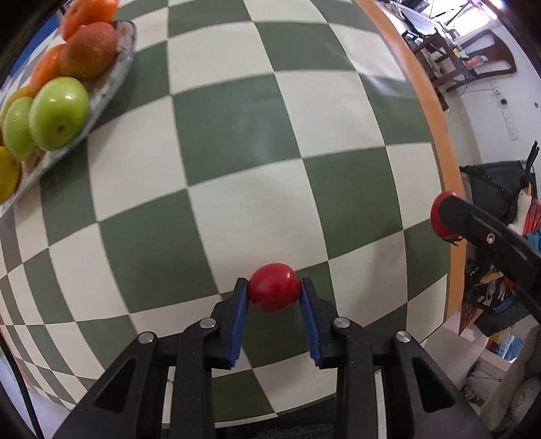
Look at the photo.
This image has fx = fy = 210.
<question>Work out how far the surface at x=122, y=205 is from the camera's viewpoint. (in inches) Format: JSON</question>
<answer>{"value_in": 4.7}</answer>
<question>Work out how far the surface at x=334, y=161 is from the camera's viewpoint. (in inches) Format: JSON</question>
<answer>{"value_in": 5.6}</answer>
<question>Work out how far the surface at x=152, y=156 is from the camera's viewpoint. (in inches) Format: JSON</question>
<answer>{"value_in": 4.7}</answer>
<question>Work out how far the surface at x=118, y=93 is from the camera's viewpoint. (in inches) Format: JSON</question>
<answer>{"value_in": 4.2}</answer>
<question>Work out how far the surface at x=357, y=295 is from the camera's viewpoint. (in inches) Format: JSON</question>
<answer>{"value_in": 6.1}</answer>
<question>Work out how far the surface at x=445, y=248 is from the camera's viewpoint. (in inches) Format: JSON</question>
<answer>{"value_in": 6.8}</answer>
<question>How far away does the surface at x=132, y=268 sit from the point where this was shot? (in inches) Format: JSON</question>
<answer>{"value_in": 4.9}</answer>
